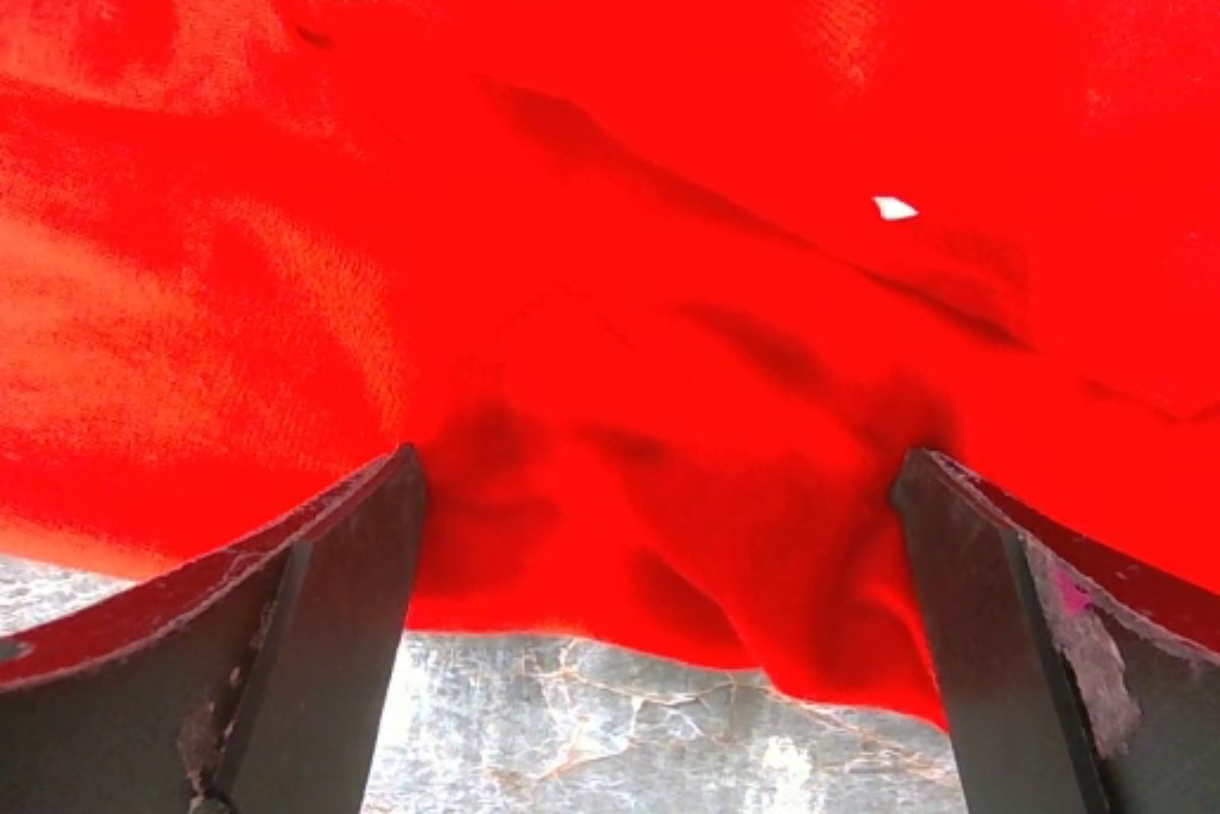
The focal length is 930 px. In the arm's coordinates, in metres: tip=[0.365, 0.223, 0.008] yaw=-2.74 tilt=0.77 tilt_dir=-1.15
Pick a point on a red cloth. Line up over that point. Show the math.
Red cloth: at (468, 117)
Where the gripper would land: (659, 476)
Error right in the image ≈ -0.028 m
Error up in the image ≈ 0.057 m
Image right, in the arm's axes = (cos(yaw), sin(yaw)) = (cos(-2.74), sin(-2.74)) = (-0.920, -0.391)
Image up, in the arm's axes = (-sin(yaw), cos(yaw)) = (0.391, -0.920)
Move = error right × image right + error up × image up = -0.028 × (-0.920, -0.391) + 0.057 × (0.391, -0.920) = (0.048, -0.041) m
New position = tip + move = (0.365, 0.223) + (0.048, -0.041) = (0.413, 0.182) m
Length of the move = √(0.048² + (-0.041)²) = 0.063 m
Already lined up (within 0.02 m)? 0.063 ≥ 0.02, so no
